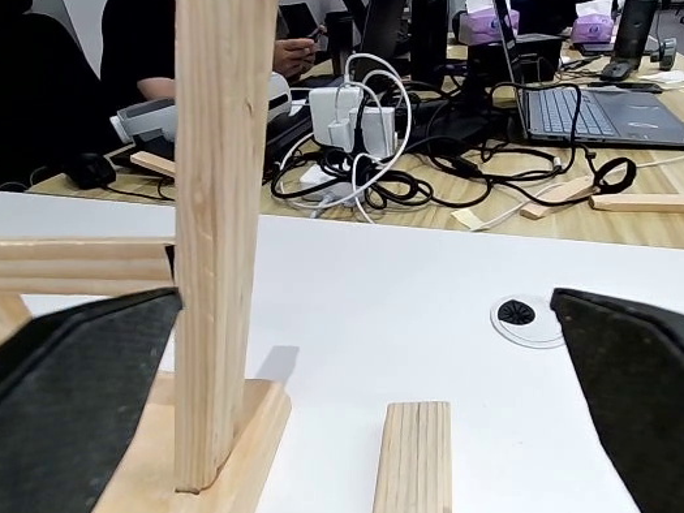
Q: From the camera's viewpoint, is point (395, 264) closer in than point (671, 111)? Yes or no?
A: yes
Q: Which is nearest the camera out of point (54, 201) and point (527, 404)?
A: point (527, 404)
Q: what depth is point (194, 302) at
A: 15 centimetres
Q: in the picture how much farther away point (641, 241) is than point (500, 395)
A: 13 centimetres
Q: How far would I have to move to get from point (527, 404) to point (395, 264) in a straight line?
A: 17 centimetres
